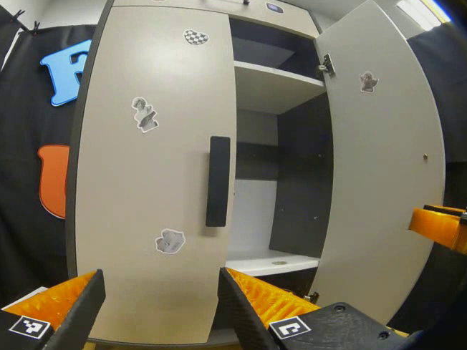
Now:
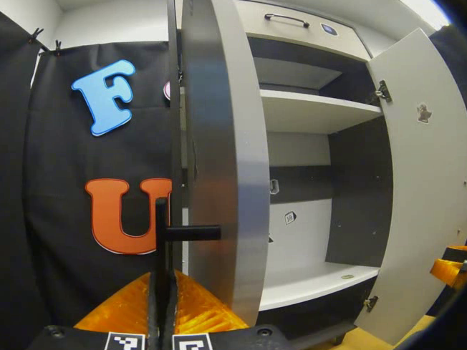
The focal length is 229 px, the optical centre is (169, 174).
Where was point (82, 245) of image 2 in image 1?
[28, 208]
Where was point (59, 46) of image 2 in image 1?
[37, 26]
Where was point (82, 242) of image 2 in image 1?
[29, 204]
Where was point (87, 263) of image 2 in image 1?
[32, 224]
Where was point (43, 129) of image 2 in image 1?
[9, 99]
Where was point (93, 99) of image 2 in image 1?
[57, 74]
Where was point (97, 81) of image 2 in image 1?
[64, 58]
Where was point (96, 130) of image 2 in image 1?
[55, 101]
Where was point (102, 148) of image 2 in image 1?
[58, 117]
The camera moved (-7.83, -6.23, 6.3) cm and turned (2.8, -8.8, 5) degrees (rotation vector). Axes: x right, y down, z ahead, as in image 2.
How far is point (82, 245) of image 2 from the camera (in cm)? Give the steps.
Same point in image 1: (28, 208)
Lens distortion: too large to triangulate
Depth by eye ≈ 66.5 cm
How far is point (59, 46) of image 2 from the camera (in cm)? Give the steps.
Same point in image 1: (37, 26)
Lens distortion: too large to triangulate
Depth by eye ≈ 81.7 cm
